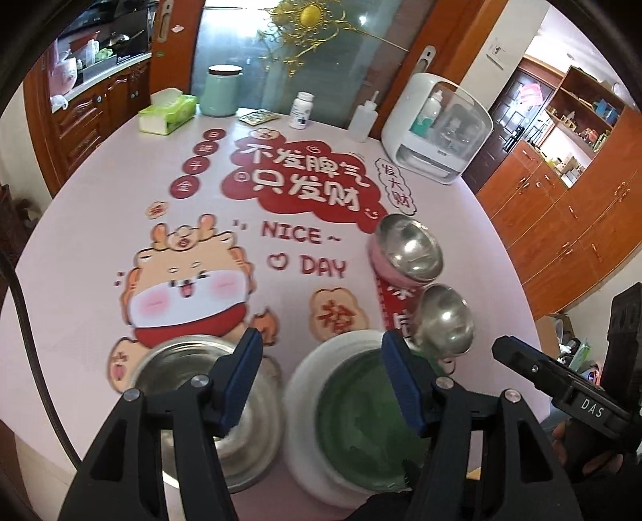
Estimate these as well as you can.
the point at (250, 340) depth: 10.6cm
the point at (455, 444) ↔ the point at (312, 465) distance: 21.4cm
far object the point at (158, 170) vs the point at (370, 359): the point at (158, 170)
